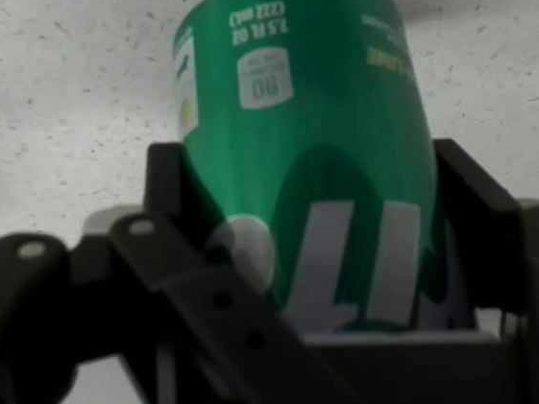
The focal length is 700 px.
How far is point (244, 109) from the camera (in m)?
0.14
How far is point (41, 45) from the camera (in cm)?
23.0
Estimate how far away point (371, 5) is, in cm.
15.3
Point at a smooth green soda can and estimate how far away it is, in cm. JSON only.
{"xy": [311, 87], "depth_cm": 13.7}
